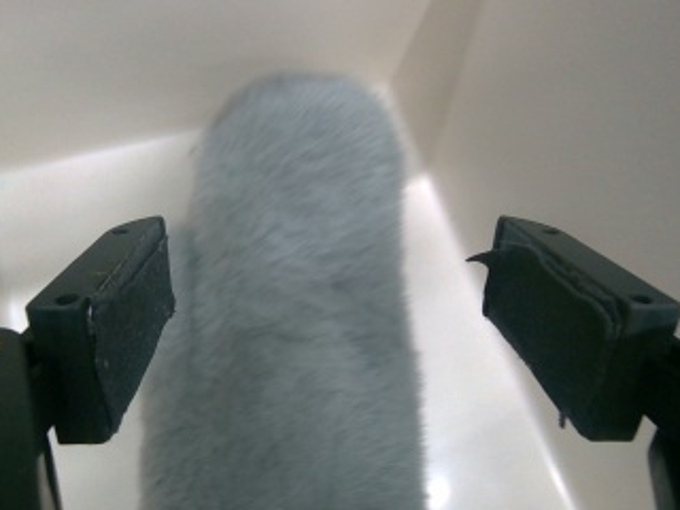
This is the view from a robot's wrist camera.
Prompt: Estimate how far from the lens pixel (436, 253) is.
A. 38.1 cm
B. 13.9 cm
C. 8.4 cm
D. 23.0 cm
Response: D

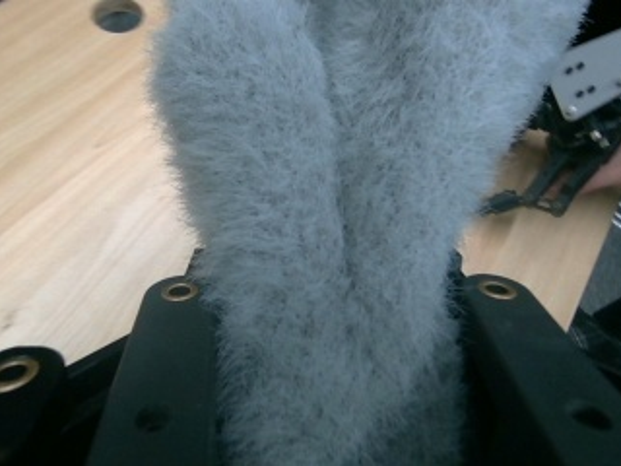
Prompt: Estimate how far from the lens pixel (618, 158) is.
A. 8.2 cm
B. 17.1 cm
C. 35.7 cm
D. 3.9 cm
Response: C

